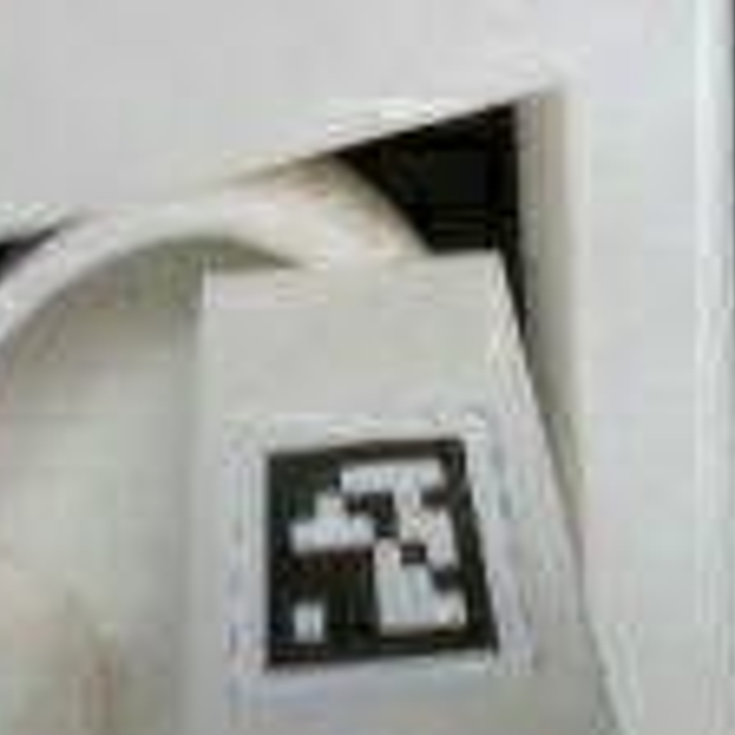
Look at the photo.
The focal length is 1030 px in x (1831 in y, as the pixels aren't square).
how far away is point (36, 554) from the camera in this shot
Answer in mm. 148 mm
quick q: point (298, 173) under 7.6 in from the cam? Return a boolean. True
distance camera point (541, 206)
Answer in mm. 134 mm
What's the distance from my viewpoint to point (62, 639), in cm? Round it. 14 cm
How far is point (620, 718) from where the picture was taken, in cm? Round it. 14 cm
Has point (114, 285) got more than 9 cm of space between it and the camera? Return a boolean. True
